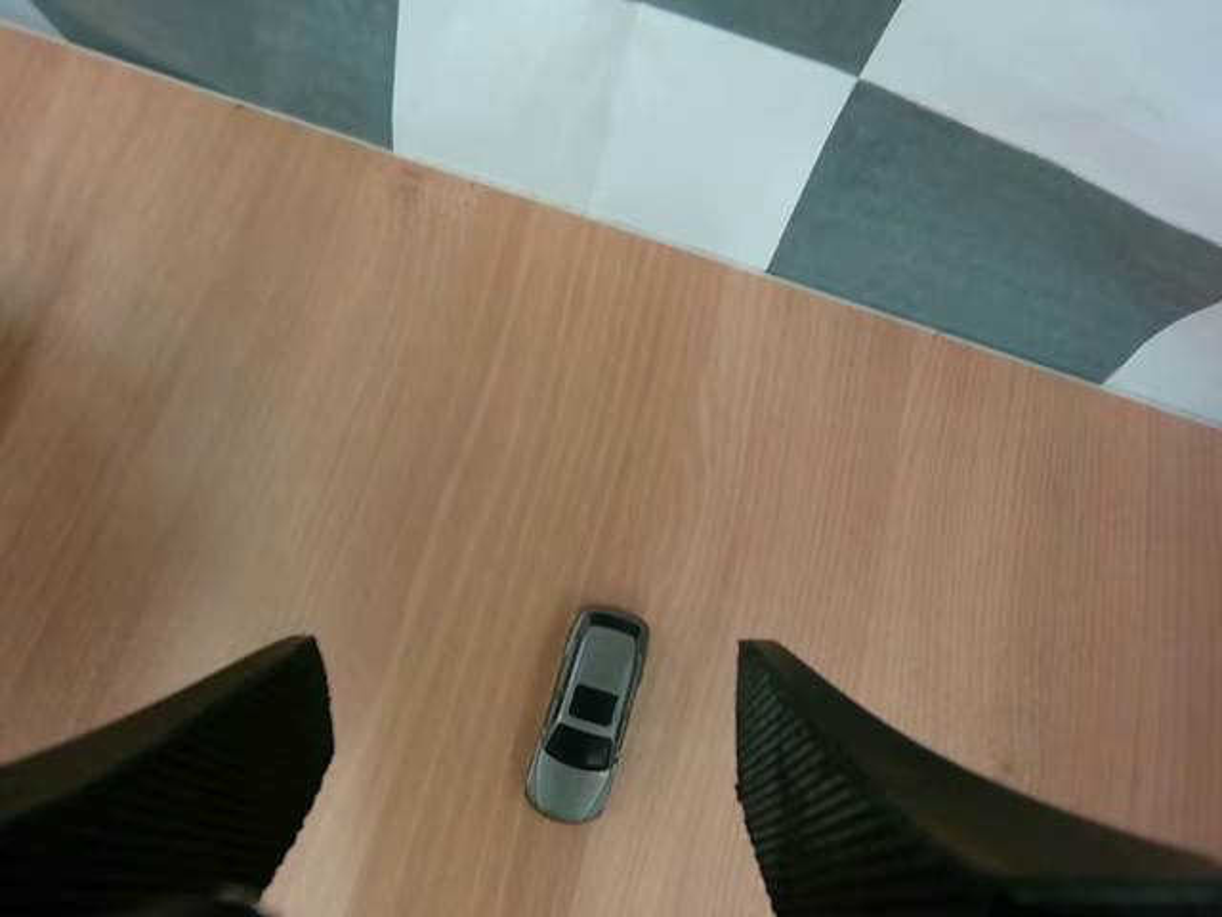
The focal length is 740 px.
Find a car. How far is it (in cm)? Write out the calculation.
Pixel: (569, 778)
Edges: (558, 820), (619, 609)
Span in pixels = sqrt((619 - 558)**2 + (820 - 609)**2) = 220 px
Physical span ~ 6.7 cm
Distance from the camera = focal length * physical span / span in pixels = 740 * 6.7 / 220 = 22.5 cm
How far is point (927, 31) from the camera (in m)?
0.22
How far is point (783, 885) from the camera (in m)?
0.09
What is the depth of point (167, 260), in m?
0.27
